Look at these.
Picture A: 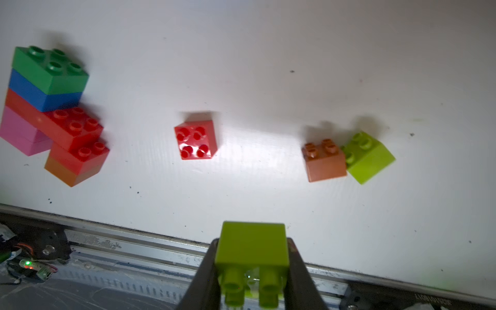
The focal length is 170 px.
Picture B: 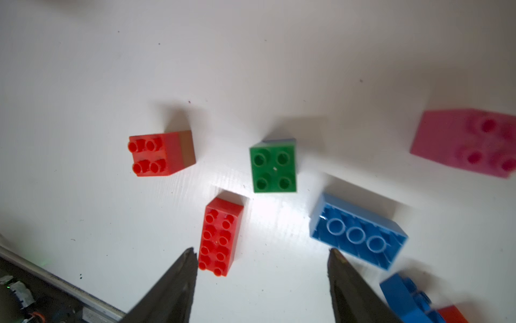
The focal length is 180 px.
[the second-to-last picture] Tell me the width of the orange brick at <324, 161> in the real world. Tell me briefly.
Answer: The span of the orange brick at <324, 161> from edge to edge is 3.1 centimetres.
